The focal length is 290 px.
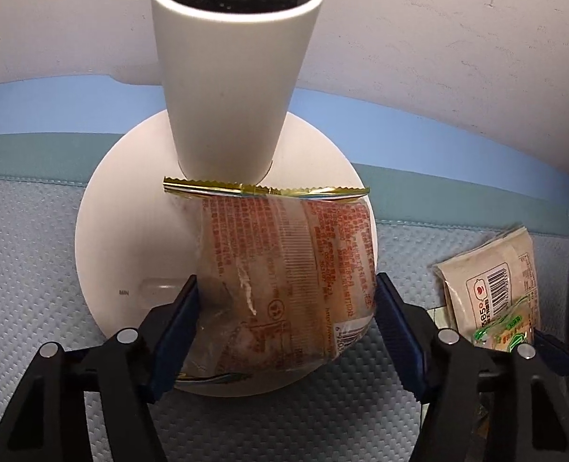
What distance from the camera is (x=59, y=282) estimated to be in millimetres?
116

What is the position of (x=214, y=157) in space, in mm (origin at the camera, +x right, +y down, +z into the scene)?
(-24, -25, 96)

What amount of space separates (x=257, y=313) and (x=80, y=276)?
0.086 meters

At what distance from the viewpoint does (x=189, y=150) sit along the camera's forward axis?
0.097 metres

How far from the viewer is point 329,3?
115mm

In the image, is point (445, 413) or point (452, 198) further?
point (452, 198)

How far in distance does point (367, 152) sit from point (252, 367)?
0.462ft

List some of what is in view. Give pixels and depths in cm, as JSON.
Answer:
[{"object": "orange-print packet", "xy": [280, 276], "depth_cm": 9.0}]

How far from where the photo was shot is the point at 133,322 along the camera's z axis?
10.9cm

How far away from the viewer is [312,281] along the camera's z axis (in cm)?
9.2

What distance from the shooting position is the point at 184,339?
0.086 meters

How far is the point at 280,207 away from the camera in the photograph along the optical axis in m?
0.095

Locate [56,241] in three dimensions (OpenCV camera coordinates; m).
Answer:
(-0.121, 0.008, 0.119)

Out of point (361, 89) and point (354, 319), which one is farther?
point (361, 89)

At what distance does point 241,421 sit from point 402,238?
131 millimetres

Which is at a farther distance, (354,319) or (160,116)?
(160,116)

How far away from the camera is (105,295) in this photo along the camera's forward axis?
0.357 ft

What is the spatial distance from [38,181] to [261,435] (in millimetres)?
183
